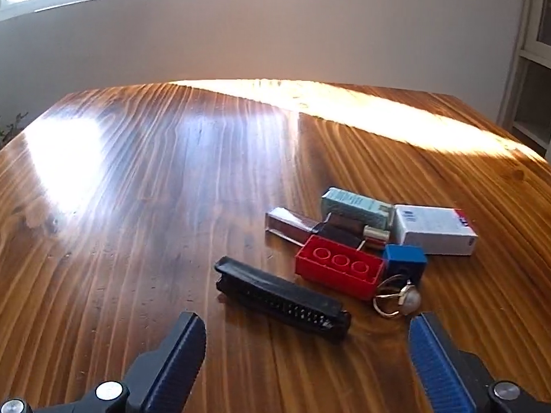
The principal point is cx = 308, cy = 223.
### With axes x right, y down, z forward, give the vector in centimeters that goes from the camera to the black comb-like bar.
(-1.6, 5.0, 23.5)

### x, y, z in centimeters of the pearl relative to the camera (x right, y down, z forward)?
(6.8, 5.5, 25.4)

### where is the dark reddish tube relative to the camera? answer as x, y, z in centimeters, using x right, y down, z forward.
(-1.0, -0.1, 31.5)

